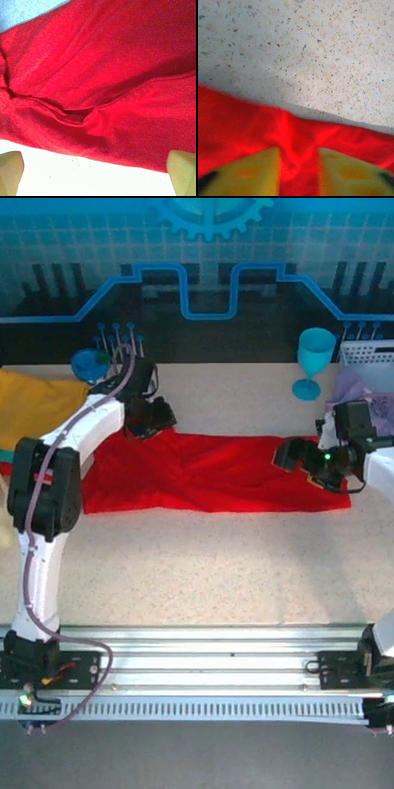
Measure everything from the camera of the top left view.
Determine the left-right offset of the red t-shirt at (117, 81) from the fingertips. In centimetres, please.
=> 2.5 cm right
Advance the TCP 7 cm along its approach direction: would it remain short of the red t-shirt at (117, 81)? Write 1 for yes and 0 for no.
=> 1
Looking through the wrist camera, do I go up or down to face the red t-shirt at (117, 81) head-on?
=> up
